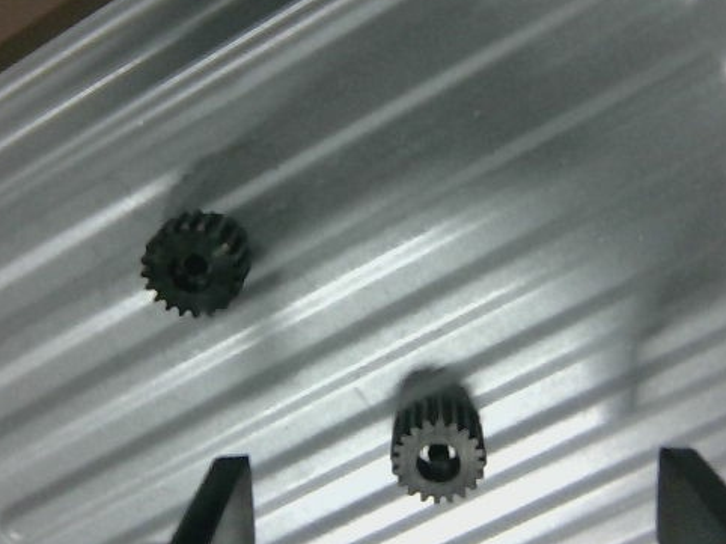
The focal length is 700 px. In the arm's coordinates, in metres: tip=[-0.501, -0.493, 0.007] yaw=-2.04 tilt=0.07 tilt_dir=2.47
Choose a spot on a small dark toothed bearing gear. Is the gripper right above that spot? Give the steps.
Small dark toothed bearing gear: at (196, 262)
Where the gripper would land: (450, 470)
Error right in the image ≈ -0.053 m
Error up in the image ≈ 0.050 m
Image right, in the arm's axes = (cos(yaw), sin(yaw)) = (cos(-2.04), sin(-2.04)) = (-0.452, -0.892)
Image up, in the arm's axes = (-sin(yaw), cos(yaw)) = (0.892, -0.452)
Move = error right * image right + error up * image up = -0.053 * (-0.452, -0.892) + 0.050 * (0.892, -0.452) = (0.069, 0.025) m
Target = tip + move = (-0.501, -0.493) + (0.069, 0.025) = (-0.432, -0.468) m
Length of the move = sqrt(0.069^2 + 0.025^2) = 0.073 m
Lined up (within 0.02 m)? 0.073 >= 0.02, so no
